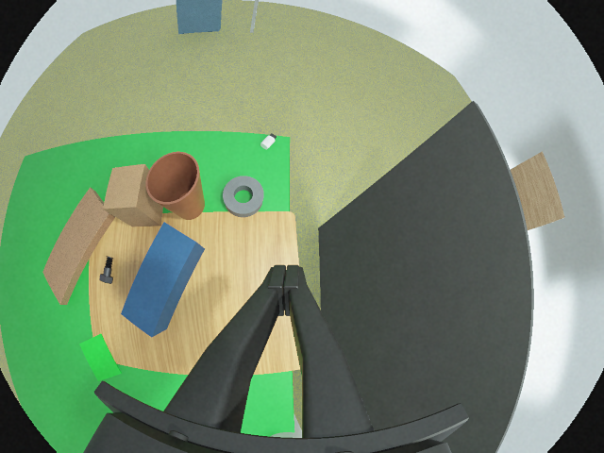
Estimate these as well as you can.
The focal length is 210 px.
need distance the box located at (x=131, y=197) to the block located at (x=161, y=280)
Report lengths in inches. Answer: 4.6
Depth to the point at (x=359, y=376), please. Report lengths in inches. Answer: 23.8
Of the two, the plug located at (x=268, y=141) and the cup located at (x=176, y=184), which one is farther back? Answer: plug
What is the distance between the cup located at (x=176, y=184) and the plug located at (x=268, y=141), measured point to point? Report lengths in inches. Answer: 7.5
